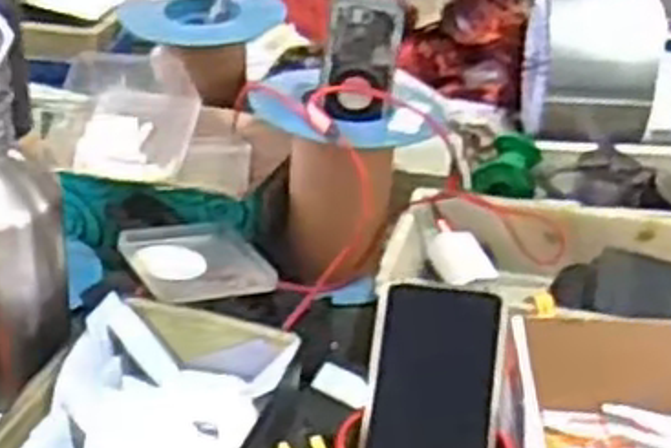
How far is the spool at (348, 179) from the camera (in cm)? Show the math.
Edges: (317, 68), (317, 288)
True span ≈ 17.5 cm
Span in pixels = 288 - 68 = 220 px
Focal length ≈ 1160 px
Distance from the camera = focal length · true span / span in pixels = 1160 · 17.5 / 220 = 92.3 cm
